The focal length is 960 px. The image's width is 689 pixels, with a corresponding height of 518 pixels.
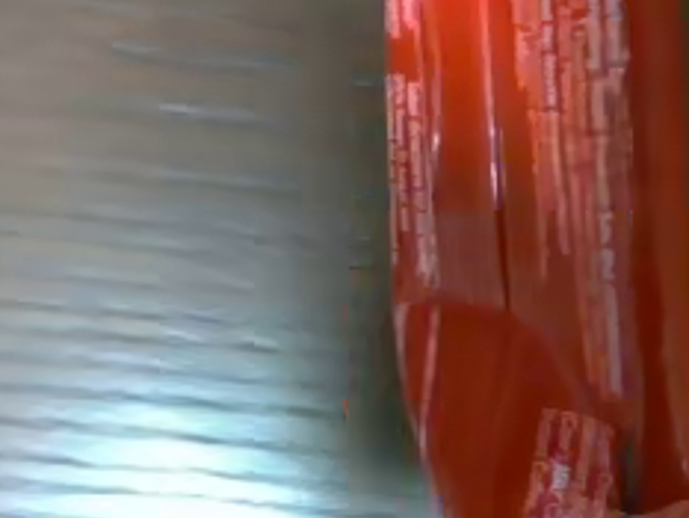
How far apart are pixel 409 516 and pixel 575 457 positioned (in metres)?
0.040

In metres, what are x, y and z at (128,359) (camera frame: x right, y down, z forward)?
(-0.025, 0.012, 0.118)

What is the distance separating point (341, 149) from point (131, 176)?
0.024m

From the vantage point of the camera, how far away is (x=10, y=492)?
121 millimetres

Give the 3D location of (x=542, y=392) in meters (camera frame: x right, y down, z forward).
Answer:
(0.018, 0.012, 0.083)

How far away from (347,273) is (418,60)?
0.031m

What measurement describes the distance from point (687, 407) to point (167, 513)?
2.59 inches

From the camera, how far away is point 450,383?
0.289 ft

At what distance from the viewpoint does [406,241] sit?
0.309 ft

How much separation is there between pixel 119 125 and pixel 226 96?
0.012 m

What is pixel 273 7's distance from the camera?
0.371 ft

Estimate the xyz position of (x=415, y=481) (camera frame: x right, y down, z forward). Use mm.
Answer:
(9, 27, 116)

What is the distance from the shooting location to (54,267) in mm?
118

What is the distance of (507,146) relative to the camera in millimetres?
86

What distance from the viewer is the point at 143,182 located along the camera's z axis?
11.6cm

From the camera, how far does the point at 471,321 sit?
0.087 m

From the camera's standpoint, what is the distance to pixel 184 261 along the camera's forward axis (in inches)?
4.59
